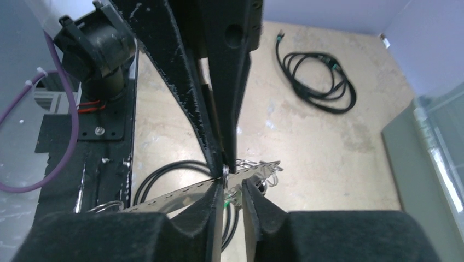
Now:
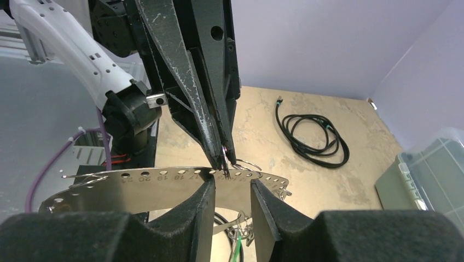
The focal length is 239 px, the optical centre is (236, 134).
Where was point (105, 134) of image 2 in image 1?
[64, 75]
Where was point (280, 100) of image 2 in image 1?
[282, 35]
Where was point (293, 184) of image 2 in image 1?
[294, 132]
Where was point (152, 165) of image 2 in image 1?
[132, 112]
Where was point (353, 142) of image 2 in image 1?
[361, 84]
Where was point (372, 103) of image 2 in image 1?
[385, 40]
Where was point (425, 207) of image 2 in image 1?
[440, 159]
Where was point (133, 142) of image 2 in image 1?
[107, 86]
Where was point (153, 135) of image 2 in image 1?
[132, 77]
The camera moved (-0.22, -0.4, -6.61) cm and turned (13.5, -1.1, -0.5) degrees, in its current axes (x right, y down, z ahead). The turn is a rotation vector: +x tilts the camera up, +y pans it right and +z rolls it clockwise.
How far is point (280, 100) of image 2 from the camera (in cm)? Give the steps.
In image 1: (282, 35)
Lens distortion: small
Corrected for the turn = (282, 35) rotated by (-13.5, 1.1, 0.5) degrees = (284, 96)
Parallax in x = 284 - 280 = 4 px, too small to triangulate
Depth by eye ~ 71.4 cm
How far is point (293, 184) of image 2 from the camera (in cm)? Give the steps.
In image 1: (294, 132)
Lens distortion: small
Corrected for the turn = (294, 132) rotated by (-13.5, 1.1, 0.5) degrees = (300, 190)
Parallax in x = 300 - 293 = 7 px, too small to triangulate
Depth by eye ~ 52.8 cm
